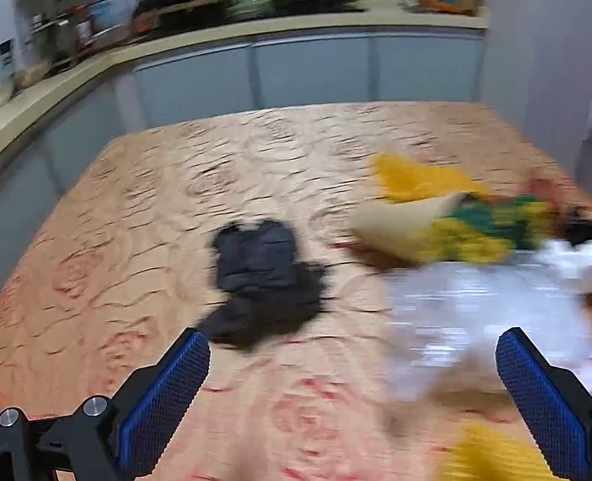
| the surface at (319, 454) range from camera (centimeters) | 16.4 |
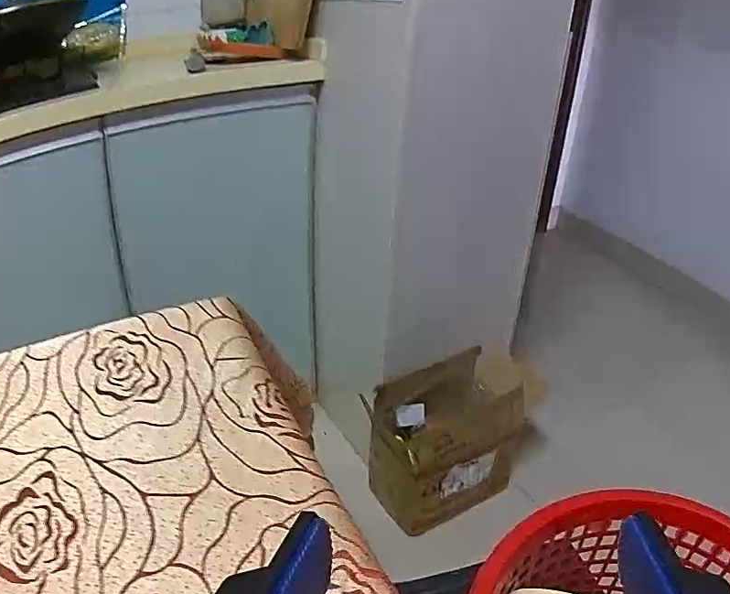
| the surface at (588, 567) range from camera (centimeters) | 28.8 |
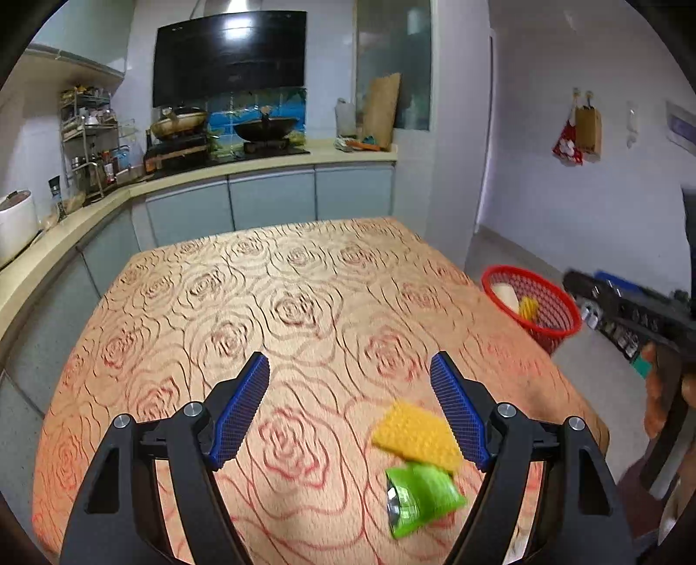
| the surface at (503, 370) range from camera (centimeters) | 25.4 |
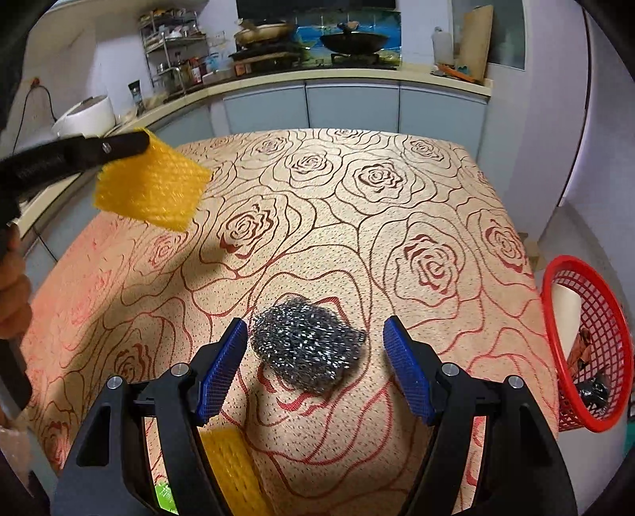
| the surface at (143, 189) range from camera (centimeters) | 13.0 |
